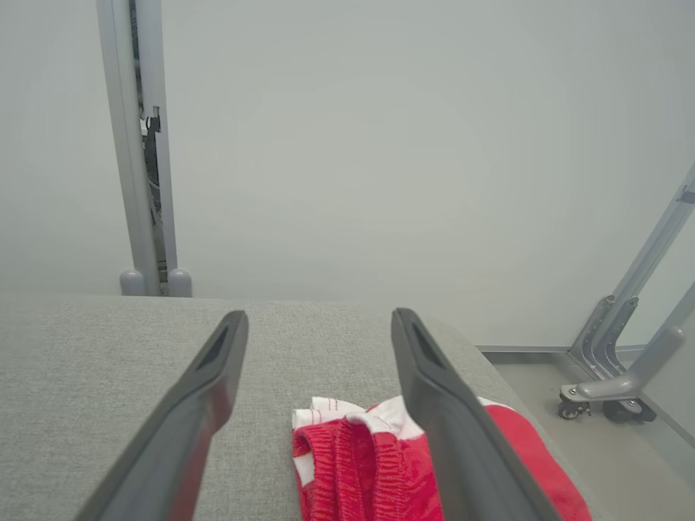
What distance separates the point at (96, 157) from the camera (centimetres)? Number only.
49.8

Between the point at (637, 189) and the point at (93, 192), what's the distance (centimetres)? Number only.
97.1

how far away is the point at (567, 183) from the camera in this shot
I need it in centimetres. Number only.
69.9

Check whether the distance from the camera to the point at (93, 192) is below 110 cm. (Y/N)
Y

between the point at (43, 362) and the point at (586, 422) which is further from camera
point at (586, 422)

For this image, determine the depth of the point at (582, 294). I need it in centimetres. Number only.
84.2

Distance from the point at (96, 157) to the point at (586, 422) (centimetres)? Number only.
106.3

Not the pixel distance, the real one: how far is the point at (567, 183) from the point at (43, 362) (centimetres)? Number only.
80.4

